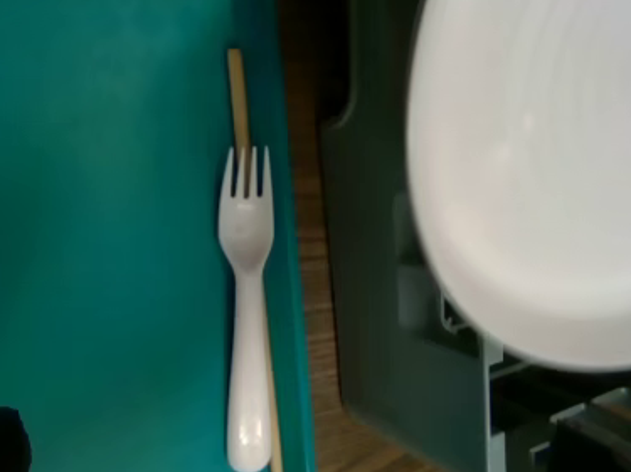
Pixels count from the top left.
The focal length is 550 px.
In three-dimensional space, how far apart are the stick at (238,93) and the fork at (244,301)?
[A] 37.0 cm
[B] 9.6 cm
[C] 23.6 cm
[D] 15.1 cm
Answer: B
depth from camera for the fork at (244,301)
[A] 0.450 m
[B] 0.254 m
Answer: B
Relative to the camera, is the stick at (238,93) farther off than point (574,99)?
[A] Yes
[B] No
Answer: A
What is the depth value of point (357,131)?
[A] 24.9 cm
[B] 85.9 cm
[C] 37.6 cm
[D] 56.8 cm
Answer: A
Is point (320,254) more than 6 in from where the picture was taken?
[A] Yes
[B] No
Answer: A
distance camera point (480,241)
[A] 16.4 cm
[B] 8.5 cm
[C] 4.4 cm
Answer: A
